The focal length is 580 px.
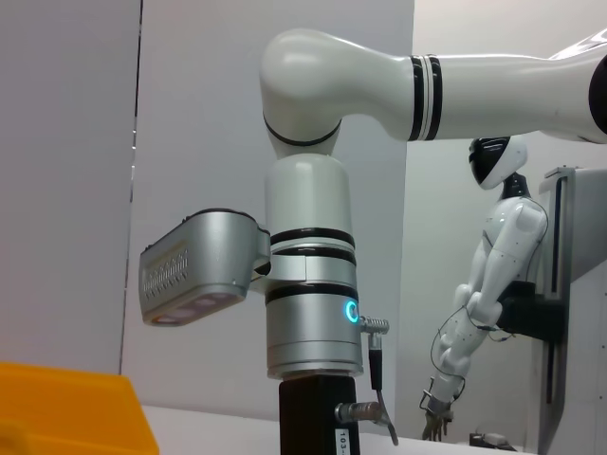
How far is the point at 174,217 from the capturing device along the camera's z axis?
84.2 centimetres

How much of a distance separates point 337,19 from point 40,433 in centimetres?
62.2

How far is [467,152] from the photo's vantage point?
2400 millimetres

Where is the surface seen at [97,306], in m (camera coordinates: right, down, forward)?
(-0.292, 0.112, 0.850)

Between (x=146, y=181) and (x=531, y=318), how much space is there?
4.721ft

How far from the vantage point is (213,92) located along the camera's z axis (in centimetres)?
83.3

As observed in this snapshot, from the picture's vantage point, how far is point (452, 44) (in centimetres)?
235.1

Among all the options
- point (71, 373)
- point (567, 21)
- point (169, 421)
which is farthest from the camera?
point (567, 21)

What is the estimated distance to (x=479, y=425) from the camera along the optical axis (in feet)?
7.642

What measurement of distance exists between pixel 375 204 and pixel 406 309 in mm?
1721

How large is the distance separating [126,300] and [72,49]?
0.369 meters

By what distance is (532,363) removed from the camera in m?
2.011

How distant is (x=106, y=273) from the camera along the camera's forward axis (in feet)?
2.782

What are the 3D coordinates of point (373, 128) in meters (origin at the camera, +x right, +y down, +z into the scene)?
(0.105, -0.140, 0.798)

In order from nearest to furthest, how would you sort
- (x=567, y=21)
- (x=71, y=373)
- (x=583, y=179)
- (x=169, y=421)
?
(x=71, y=373) → (x=169, y=421) → (x=583, y=179) → (x=567, y=21)

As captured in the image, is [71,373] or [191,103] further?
[191,103]

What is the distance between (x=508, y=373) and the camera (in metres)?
2.325

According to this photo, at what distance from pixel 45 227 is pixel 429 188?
1837mm

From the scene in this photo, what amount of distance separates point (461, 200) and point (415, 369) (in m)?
0.727

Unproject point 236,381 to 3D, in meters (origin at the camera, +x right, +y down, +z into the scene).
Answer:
(-0.086, 0.216, 0.824)

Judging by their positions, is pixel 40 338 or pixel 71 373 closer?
pixel 71 373

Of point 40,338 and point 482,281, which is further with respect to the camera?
point 482,281

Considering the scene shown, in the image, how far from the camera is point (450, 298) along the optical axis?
2.414m
